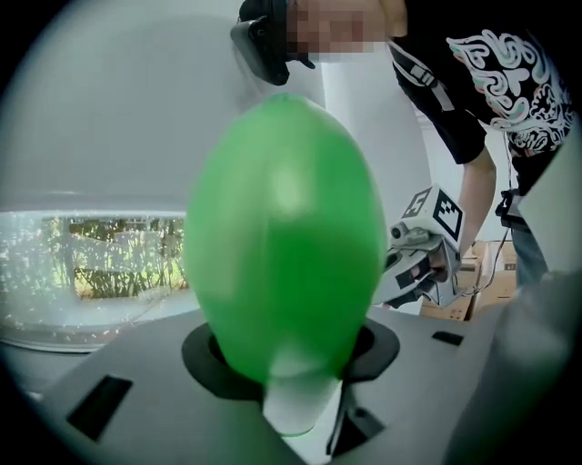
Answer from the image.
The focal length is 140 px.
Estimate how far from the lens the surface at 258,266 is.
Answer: The surface at 258,266 has a depth from the camera of 4.7 cm.
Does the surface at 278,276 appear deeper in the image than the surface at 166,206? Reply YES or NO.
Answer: NO
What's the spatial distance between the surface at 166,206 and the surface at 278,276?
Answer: The 3D distance between the surface at 166,206 and the surface at 278,276 comes to 35.0 cm.
